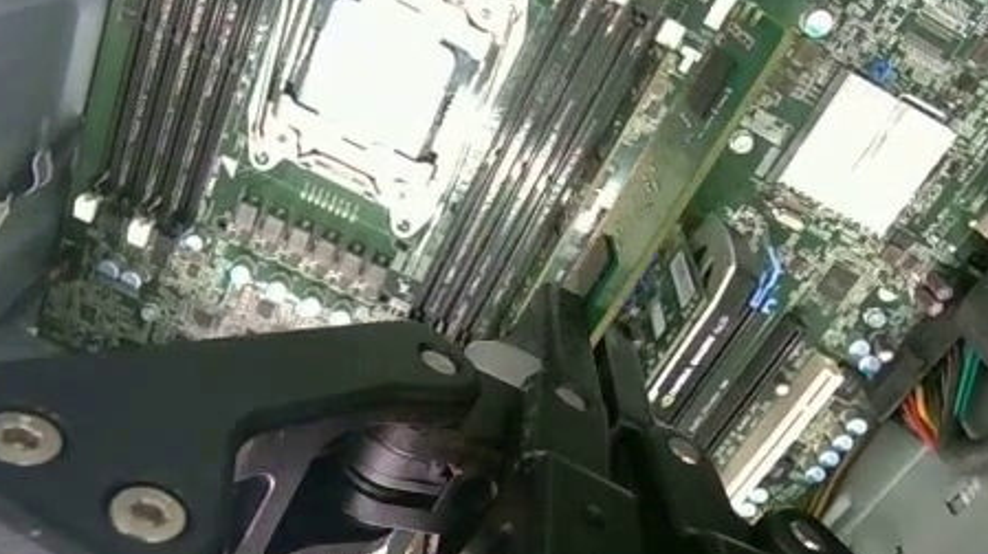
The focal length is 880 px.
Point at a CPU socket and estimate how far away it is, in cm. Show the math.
Pixel: (392, 51)
Endpoints: (280, 8), (491, 114)
Apparent size = √((491 − 280)² + (114 − 8)²) = 236 px
Physical size ≈ 7.7 cm
Depth = focal length × physical size ÷ apparent size = 880 × 7.7 ÷ 236 = 28.7 cm
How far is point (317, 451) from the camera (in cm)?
10.3
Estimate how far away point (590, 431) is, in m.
0.12
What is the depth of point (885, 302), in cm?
33.0
